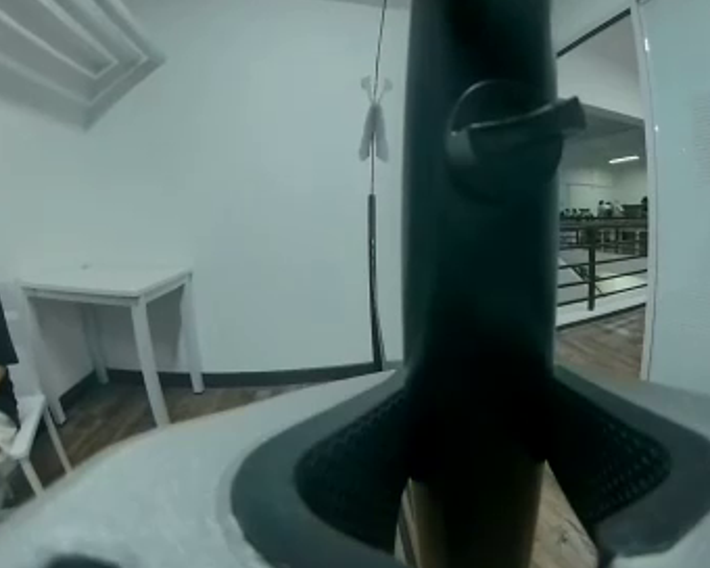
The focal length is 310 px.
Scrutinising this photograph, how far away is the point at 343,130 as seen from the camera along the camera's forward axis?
1.897 meters

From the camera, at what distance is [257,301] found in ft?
6.938

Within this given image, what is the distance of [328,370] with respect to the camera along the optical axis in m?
2.221

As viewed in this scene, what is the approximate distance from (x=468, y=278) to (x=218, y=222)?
2.149 metres

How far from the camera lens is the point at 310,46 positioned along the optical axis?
177.8 cm

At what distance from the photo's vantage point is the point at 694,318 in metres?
0.958

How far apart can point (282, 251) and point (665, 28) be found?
2.601 meters

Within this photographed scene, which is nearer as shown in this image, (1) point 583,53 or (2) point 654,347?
(2) point 654,347

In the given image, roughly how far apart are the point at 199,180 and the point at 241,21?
3.462 ft

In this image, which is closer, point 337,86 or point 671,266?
point 671,266

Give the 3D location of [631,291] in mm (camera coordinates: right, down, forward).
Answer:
(2966, 221, 2609)

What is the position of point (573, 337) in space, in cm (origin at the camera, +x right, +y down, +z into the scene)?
(176.6, 53.2, 224.4)

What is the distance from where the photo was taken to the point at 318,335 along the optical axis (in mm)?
2168

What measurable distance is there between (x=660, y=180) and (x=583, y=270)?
1.749 m

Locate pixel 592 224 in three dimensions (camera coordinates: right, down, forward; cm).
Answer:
(205.2, -47.3, 220.8)

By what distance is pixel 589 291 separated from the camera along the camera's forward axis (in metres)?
2.492

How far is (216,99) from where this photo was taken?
1.847 metres

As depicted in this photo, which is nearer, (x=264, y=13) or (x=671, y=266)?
(x=671, y=266)

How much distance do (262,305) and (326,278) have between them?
0.442 meters

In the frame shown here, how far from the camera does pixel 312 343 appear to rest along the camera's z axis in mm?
2182

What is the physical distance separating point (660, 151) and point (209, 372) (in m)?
3.022
